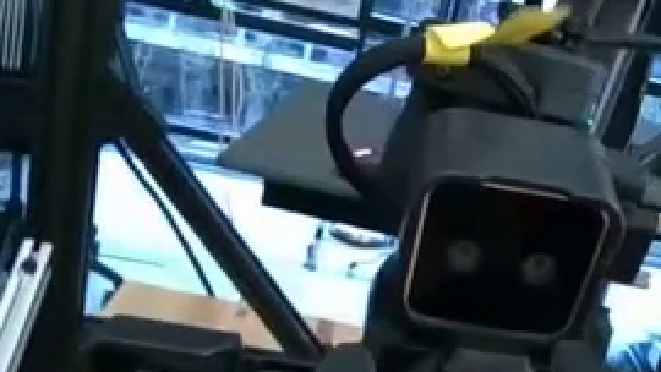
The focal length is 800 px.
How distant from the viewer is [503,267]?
0.191 m

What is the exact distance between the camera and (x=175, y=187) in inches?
21.58

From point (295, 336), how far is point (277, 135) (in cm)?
60.6

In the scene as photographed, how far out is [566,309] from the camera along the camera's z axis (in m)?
0.192

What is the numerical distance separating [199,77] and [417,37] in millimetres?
3259

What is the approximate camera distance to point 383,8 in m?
3.256

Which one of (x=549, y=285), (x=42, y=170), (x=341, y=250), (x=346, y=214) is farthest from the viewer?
(x=341, y=250)

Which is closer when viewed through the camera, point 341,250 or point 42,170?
point 42,170

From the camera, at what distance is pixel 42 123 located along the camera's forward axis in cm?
54.1

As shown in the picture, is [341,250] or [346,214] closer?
[346,214]

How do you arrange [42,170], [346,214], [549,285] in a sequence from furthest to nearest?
1. [346,214]
2. [42,170]
3. [549,285]

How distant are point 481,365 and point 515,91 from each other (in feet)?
0.281

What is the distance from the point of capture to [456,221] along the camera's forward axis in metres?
0.189

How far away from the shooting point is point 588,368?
9.3 centimetres

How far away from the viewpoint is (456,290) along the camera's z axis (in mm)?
197

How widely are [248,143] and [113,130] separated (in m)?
0.571

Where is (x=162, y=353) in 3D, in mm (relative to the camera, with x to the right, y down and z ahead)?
(-37, 38, 182)

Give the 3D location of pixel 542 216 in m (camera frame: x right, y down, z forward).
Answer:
(0.050, 0.007, 0.182)

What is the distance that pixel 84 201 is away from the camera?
55.8 centimetres

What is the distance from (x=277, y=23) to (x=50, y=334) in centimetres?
283.3

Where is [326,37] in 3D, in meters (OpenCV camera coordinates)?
(-0.003, -0.596, 3.301)

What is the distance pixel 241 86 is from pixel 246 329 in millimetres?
2781
